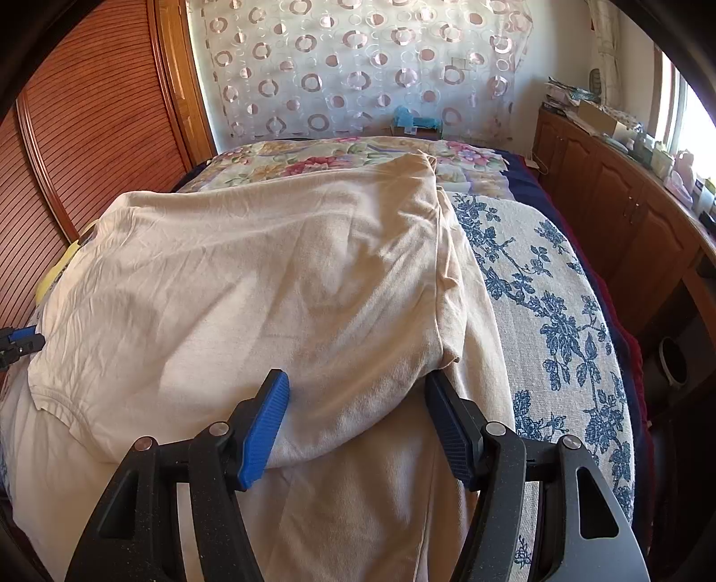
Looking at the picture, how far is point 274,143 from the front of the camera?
117.3cm

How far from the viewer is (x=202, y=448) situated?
65 millimetres

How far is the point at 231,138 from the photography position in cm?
176.9

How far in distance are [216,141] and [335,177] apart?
7.485ft

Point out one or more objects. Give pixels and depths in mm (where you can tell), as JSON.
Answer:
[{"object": "shirt", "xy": [246, 278], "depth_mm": 181}, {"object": "slatted wooden door", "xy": [90, 134]}, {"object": "blue floral bedspread", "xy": [560, 314], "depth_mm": 148}, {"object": "wooden cabinet", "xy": [618, 202]}]

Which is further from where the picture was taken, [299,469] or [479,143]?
[479,143]

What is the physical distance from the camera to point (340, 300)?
157 millimetres

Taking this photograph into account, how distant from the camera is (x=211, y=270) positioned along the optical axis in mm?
191

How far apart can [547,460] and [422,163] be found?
0.822ft

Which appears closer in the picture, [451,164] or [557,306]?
[557,306]

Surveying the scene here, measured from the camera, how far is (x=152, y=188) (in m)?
0.859

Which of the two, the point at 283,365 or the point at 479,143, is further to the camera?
the point at 479,143

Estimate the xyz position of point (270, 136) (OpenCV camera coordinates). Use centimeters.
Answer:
(-64.5, -128.4, 175.3)

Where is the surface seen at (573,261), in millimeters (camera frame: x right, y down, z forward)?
(181, -38, 178)

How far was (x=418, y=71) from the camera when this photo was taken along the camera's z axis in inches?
50.19

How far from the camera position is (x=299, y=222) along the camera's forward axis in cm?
20.7

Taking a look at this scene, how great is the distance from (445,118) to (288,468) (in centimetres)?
200.5

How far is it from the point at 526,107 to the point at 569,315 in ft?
6.635
